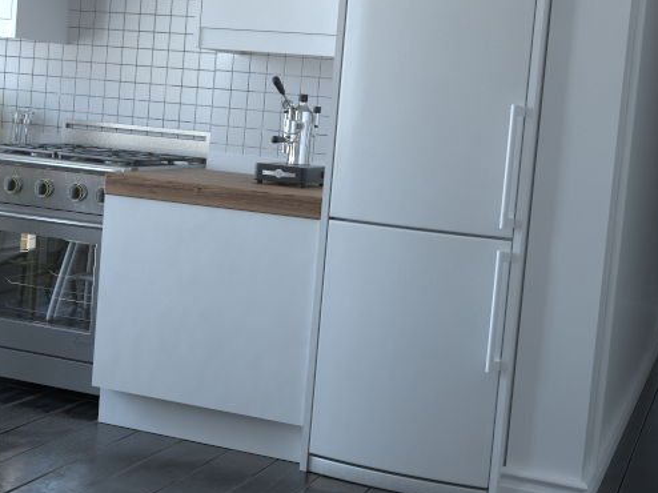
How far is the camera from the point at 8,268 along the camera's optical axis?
431 centimetres

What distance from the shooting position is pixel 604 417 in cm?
404

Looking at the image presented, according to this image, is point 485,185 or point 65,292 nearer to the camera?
point 485,185

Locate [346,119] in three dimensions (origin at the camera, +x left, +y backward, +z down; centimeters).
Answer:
(-5, -362, -39)

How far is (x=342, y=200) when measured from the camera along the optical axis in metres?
3.64

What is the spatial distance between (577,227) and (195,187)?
4.00 ft

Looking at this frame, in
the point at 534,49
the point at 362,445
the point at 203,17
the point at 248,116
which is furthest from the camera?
the point at 248,116

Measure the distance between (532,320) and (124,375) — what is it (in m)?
1.38

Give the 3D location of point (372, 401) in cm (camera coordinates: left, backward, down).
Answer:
(-13, -365, 48)

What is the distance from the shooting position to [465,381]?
3558mm

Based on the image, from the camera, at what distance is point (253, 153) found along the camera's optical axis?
4.50 meters

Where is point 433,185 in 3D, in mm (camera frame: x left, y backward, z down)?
(-312, -3527, -183)

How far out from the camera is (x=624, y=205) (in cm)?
362

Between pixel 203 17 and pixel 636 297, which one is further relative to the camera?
pixel 636 297

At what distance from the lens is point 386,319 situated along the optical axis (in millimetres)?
3612

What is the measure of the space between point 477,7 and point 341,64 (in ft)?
1.50

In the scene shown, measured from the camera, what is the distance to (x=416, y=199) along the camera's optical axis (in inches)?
140

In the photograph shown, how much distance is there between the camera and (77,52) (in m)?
4.88

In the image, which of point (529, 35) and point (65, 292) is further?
point (65, 292)

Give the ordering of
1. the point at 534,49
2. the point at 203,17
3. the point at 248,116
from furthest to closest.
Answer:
the point at 248,116
the point at 203,17
the point at 534,49

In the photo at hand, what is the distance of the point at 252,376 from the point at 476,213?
35.9 inches

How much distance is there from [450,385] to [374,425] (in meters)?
0.27

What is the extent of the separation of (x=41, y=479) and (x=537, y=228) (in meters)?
1.65
